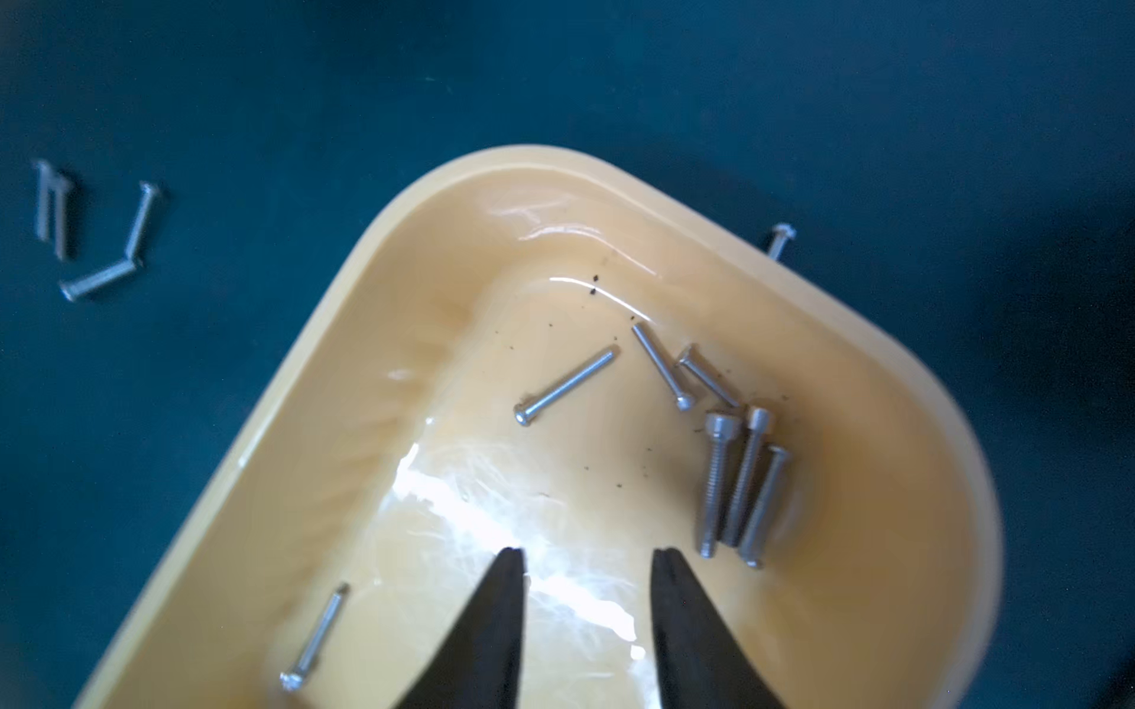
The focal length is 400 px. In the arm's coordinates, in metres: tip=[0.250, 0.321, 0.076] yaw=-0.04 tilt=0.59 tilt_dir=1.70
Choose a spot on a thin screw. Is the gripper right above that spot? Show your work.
Thin screw: pixel (526, 409)
Where the gripper would land: (596, 506)
Gap right in the image ≈ -0.027 m
Gap up in the image ≈ 0.035 m
Image right, in the arm's axes = (cos(yaw), sin(yaw)) = (cos(-0.04), sin(-0.04)) = (0.999, -0.040)
Image up, in the arm's axes = (-sin(yaw), cos(yaw)) = (0.040, 0.999)
Move = gap right × image right + gap up × image up = -0.027 × (0.999, -0.040) + 0.035 × (0.040, 0.999) = (-0.026, 0.036) m
Target = tip + move = (0.250, 0.321) + (-0.026, 0.036) = (0.224, 0.357) m
Length of the move = √((-0.026)² + 0.036²) = 0.044 m
Lined up (within 0.02 m)? 0.044 ≥ 0.02, so no
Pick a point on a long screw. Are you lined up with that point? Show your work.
Long screw: pixel (751, 550)
Where the gripper would land: (596, 506)
Gap right in the image ≈ 0.057 m
Gap up in the image ≈ -0.012 m
Image right, in the arm's axes = (cos(yaw), sin(yaw)) = (cos(-0.04), sin(-0.04)) = (0.999, -0.040)
Image up, in the arm's axes = (-sin(yaw), cos(yaw)) = (0.040, 0.999)
Move = gap right × image right + gap up × image up = 0.057 × (0.999, -0.040) + (-0.012) × (0.040, 0.999) = (0.056, -0.014) m
Target = tip + move = (0.250, 0.321) + (0.056, -0.014) = (0.306, 0.307) m
Length of the move = √(0.056² + (-0.014)²) = 0.058 m
Lined up (within 0.02 m)? 0.058 ≥ 0.02, so no
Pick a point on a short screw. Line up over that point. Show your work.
Short screw: pixel (723, 424)
Where the gripper would land: (596, 506)
Gap right in the image ≈ 0.047 m
Gap up in the image ≈ 0.031 m
Image right, in the arm's axes = (cos(yaw), sin(yaw)) = (cos(-0.04), sin(-0.04)) = (0.999, -0.040)
Image up, in the arm's axes = (-sin(yaw), cos(yaw)) = (0.040, 0.999)
Move = gap right × image right + gap up × image up = 0.047 × (0.999, -0.040) + 0.031 × (0.040, 0.999) = (0.048, 0.029) m
Target = tip + move = (0.250, 0.321) + (0.048, 0.029) = (0.298, 0.350) m
Length of the move = √(0.048² + 0.029²) = 0.056 m
Lined up before moving (within 0.02 m)? 0.056 ≥ 0.02, so no
